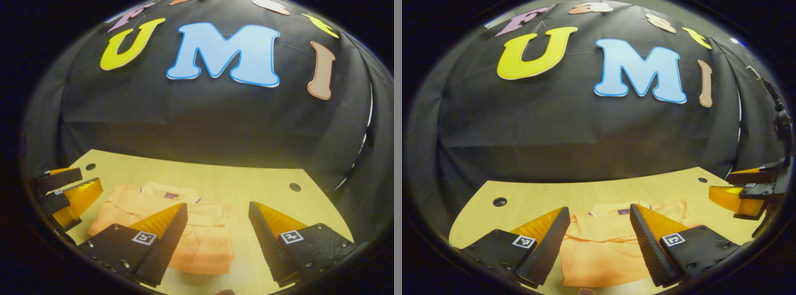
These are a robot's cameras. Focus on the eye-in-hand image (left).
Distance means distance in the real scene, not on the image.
[request] How far apart, point to point, are the spot at pixel [292, 70] and the spot at pixel [107, 158]?
[reply] 0.802 metres
[request] Give me the range from the camera to the shirt @ [200, 241].
[reply] 0.205 metres
[request] How far is the spot at pixel [112, 109] from me, looking through this camera?
[reply] 0.425 metres
[request] How far into the scene is the spot at pixel [214, 155], counting from the camera?
[reply] 0.480 metres
[request] Is the spot at pixel [107, 158] set back farther from the camera than the spot at pixel [292, 70]? Write 1 for yes and 0 for no.
[reply] 1
[request] distance from the spot at pixel [112, 109] to the shirt @ [200, 241]?
[reply] 0.568 metres
[request] How much deeper does the spot at pixel [296, 172] sit in the image than the spot at pixel [163, 190]?
[reply] 0.083 metres
[request] Give the 3D distance separating the spot at pixel [146, 103] and the spot at pixel [296, 172].
[reply] 0.683 metres
